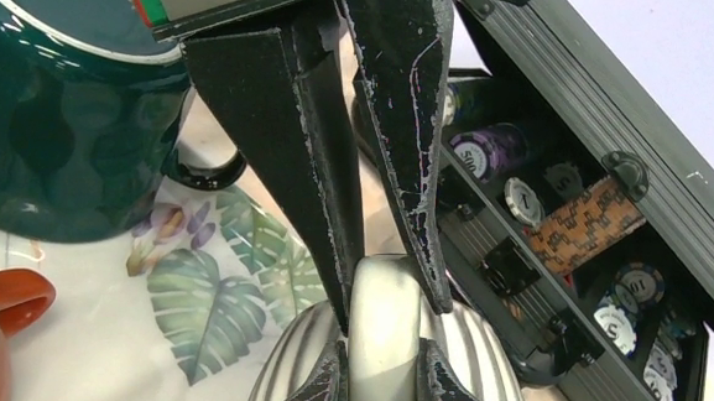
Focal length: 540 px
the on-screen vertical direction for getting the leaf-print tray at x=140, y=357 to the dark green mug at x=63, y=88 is up
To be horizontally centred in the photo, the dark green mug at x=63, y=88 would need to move right.
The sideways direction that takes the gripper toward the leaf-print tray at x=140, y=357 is left.
